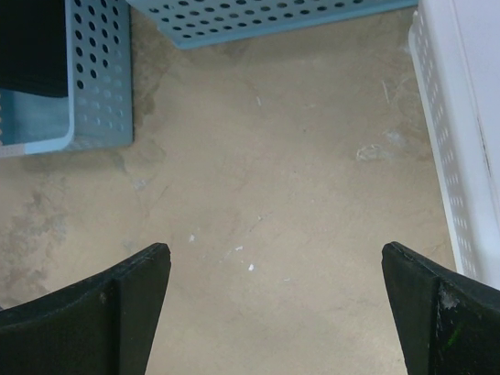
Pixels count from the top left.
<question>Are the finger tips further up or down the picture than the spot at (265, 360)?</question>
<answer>up</answer>
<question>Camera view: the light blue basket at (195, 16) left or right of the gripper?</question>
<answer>left</answer>
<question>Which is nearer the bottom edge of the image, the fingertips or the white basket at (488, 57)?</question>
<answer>the fingertips</answer>
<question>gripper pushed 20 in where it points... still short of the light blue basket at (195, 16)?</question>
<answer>no</answer>
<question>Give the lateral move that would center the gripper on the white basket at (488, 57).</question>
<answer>12 cm right</answer>
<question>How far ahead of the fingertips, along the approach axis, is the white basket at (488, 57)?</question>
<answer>about 11 cm</answer>
